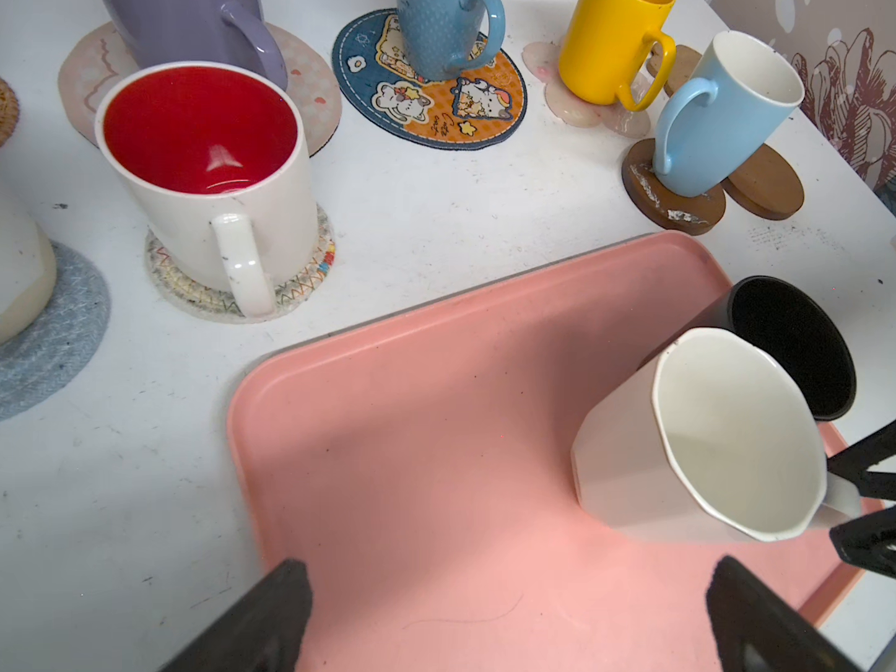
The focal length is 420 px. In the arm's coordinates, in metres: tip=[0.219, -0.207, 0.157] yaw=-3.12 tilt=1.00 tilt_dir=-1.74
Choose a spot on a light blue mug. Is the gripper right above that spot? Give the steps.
Light blue mug: pixel (741, 92)
Going straight down, the gripper lands at: (428, 581)
Error right in the picture ≈ 0.190 m
Error up in the picture ≈ 0.294 m
Picture right, in the arm's axes = (cos(yaw), sin(yaw)) = (cos(-3.12), sin(-3.12)) = (-1.000, -0.022)
Picture up, in the arm's axes = (-sin(yaw), cos(yaw)) = (0.022, -1.000)
Move = error right × picture right + error up × picture up = 0.190 × (-1.000, -0.022) + 0.294 × (0.022, -1.000) = (-0.184, -0.298) m
Goal = tip + move = (0.219, -0.207) + (-0.184, -0.298) = (0.035, -0.505) m
Distance to move = √((-0.184)² + (-0.298)²) = 0.350 m
Lined up (within 0.02 m)? 0.350 ≥ 0.02, so no
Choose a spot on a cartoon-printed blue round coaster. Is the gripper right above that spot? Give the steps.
Cartoon-printed blue round coaster: pixel (461, 113)
Going straight down, the gripper lands at: (428, 581)
Error right in the picture ≈ 0.000 m
Error up in the picture ≈ 0.350 m
Picture right, in the arm's axes = (cos(yaw), sin(yaw)) = (cos(-3.12), sin(-3.12)) = (-1.000, -0.022)
Picture up, in the arm's axes = (-sin(yaw), cos(yaw)) = (0.022, -1.000)
Move = error right × picture right + error up × picture up = 0.000 × (-1.000, -0.022) + 0.350 × (0.022, -1.000) = (0.008, -0.350) m
Goal = tip + move = (0.219, -0.207) + (0.008, -0.350) = (0.227, -0.557) m
Distance to move = √(0.008² + (-0.350)²) = 0.350 m
Lined up (within 0.02 m)? 0.350 ≥ 0.02, so no
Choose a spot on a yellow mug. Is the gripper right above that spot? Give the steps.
Yellow mug: pixel (621, 10)
Going straight down, the gripper lands at: (428, 581)
Error right in the picture ≈ 0.119 m
Error up in the picture ≈ 0.401 m
Picture right, in the arm's axes = (cos(yaw), sin(yaw)) = (cos(-3.12), sin(-3.12)) = (-1.000, -0.022)
Picture up, in the arm's axes = (-sin(yaw), cos(yaw)) = (0.022, -1.000)
Move = error right × picture right + error up × picture up = 0.119 × (-1.000, -0.022) + 0.401 × (0.022, -1.000) = (-0.110, -0.404) m
Goal = tip + move = (0.219, -0.207) + (-0.110, -0.404) = (0.109, -0.611) m
Distance to move = √((-0.110)² + (-0.404)²) = 0.419 m
Lined up (within 0.02 m)? 0.419 ≥ 0.02, so no
